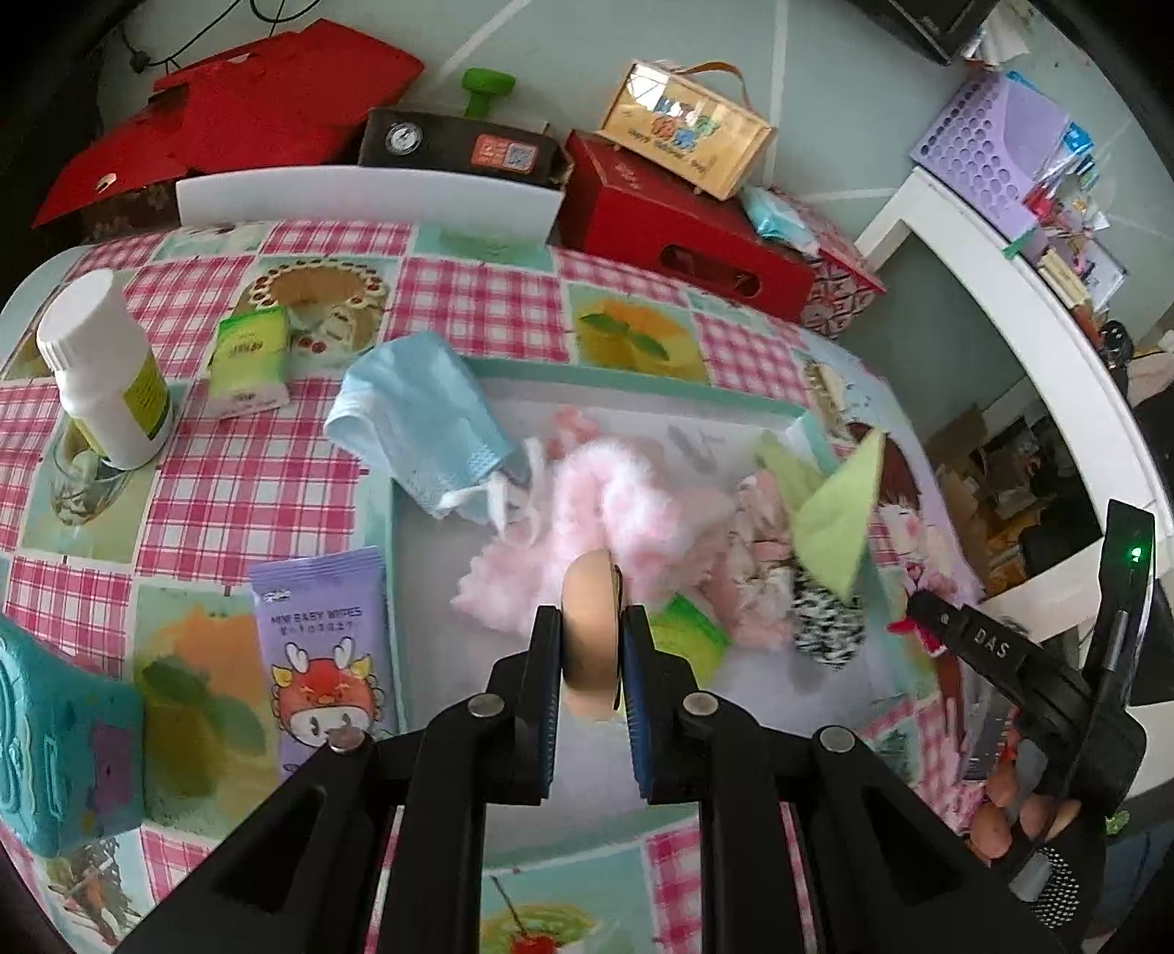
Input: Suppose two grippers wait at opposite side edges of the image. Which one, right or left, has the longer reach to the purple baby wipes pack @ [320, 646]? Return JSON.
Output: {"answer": "right"}
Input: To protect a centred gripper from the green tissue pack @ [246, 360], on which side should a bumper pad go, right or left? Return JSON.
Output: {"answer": "left"}
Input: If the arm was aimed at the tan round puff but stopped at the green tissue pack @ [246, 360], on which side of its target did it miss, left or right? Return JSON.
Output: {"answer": "left"}
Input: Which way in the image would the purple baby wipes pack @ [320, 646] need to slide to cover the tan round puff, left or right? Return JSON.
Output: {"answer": "right"}
